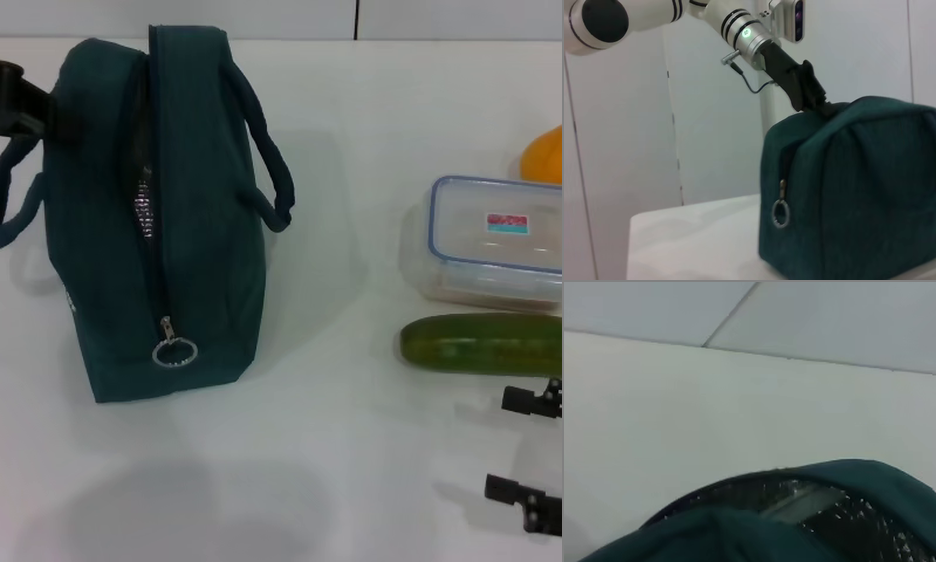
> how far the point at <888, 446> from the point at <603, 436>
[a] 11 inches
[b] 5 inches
[a] 11 inches
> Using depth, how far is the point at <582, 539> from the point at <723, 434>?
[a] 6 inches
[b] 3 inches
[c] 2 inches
[a] 6 inches
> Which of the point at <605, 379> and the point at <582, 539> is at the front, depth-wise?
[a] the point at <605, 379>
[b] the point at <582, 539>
[b] the point at <582, 539>
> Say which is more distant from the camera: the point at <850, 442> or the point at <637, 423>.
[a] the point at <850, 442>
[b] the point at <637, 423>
[a] the point at <850, 442>
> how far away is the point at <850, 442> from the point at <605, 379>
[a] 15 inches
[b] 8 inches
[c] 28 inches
[b] 8 inches
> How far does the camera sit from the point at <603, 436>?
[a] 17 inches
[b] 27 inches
[a] 17 inches
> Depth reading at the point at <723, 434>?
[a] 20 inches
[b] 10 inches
[a] 20 inches
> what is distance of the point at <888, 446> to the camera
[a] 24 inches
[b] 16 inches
[a] 24 inches
